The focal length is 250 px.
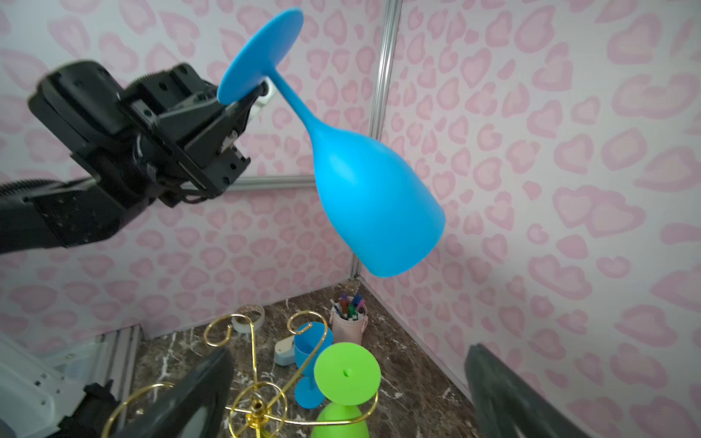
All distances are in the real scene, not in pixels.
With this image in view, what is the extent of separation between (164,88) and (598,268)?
0.665 m

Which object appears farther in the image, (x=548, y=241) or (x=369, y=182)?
(x=548, y=241)

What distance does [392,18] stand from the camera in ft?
2.359

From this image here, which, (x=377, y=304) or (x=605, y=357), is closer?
(x=605, y=357)

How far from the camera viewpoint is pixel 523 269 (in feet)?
1.732

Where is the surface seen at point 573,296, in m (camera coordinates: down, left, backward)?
(0.134, -0.425, -0.460)

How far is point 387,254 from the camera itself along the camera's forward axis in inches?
7.18

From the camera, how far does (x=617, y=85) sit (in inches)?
15.41

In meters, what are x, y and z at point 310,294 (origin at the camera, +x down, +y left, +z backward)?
(0.252, 0.136, -0.892)

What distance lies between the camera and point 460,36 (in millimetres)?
591

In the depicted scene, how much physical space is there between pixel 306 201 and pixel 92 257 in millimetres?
553

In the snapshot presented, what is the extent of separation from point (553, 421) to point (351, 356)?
0.266 metres

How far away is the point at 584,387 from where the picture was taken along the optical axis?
1.503 feet

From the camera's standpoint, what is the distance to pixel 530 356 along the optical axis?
530 millimetres

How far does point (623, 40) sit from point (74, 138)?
0.735 metres

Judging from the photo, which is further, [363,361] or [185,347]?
[185,347]

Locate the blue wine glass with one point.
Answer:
(376,204)

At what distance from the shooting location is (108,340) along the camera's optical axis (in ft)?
2.116
